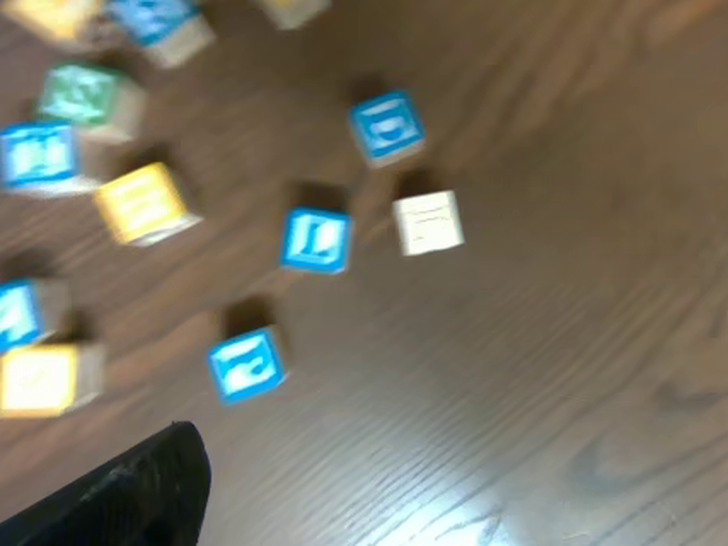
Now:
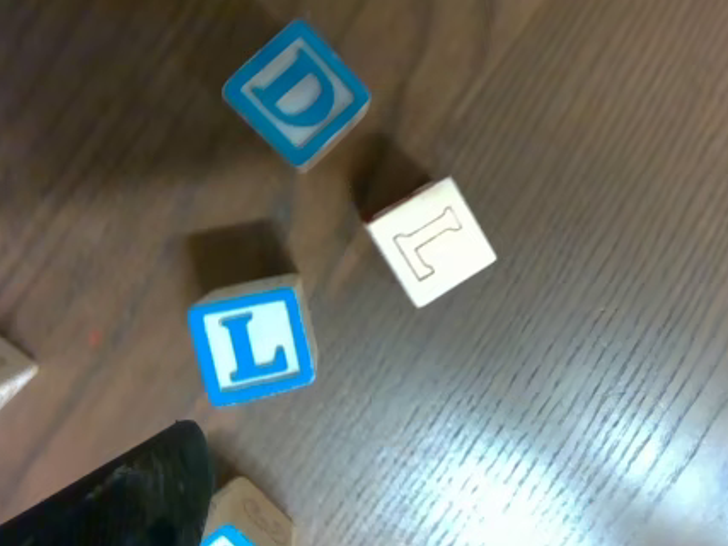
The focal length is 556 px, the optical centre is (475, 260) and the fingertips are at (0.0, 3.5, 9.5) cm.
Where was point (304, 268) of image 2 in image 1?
[355, 218]
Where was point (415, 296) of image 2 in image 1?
[409, 247]
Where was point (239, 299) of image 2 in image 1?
[320, 213]
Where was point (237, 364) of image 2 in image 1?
[306, 245]
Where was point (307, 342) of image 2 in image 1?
[346, 248]
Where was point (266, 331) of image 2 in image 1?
[327, 235]
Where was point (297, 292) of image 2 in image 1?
[349, 223]
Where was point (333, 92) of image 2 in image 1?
[408, 128]
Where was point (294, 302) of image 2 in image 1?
[346, 225]
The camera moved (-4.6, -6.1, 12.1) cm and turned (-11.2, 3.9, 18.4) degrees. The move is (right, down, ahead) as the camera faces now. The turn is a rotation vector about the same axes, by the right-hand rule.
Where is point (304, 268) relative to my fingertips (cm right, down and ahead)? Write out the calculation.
Same point in image 1: (355, 218)
Lens distortion: small
Corrected for the turn = (355, 218) rotated by (11.2, -3.9, -18.4) degrees = (286, 155)
Shift in y = 155 - 268 = -113 px
Pixels from centre = 155 - 260 = -105 px
Depth = (focal length * move down - pixels from centre * move ahead) / shift = (556 * (-6.1) - (-105) * 12.1) / (-113) = (-3391.6 - (-1270.5)) / (-113) = -2121.1 / (-113) = 18.8 cm
Right of the camera = (x - centre x) * depth / focal length = (304 - 475) * 18.8 / 556 = -5.8 cm
Down from the camera = (y - centre y) * depth / focal length = (268 - 260) * 18.8 / 556 = 0.3 cm
Offset = (right, down, depth) - fingertips = (-5.8, 0.3, 18.8) - (0.0, 3.5, 9.5) = (-5.8, -3.2, 9.3) cm
Would closing now pinch that exact spot? no
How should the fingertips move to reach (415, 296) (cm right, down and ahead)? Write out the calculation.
Same point in image 1: (409, 247)
Lens distortion: small
Corrected for the turn = (409, 247) rotated by (11.2, -3.9, -18.4) degrees = (351, 166)
Shift in y = 166 - 296 = -130 px
Pixels from centre = 166 - 260 = -94 px
Depth = (focal length * move down - pixels from centre * move ahead) / shift = (556 * (-6.1) - (-94) * 12.1) / (-130) = (-3391.6 - (-1137.4)) / (-130) = -2254.2 / (-130) = 17.3 cm
Right of the camera = (x - centre x) * depth / focal length = (415 - 475) * 17.3 / 556 = -1.9 cm
Down from the camera = (y - centre y) * depth / focal length = (296 - 260) * 17.3 / 556 = 1.1 cm
Offset = (right, down, depth) - fingertips = (-1.9, 1.1, 17.3) - (0.0, 3.5, 9.5) = (-1.9, -2.4, 7.8) cm
Would closing now pinch that exact spot? no
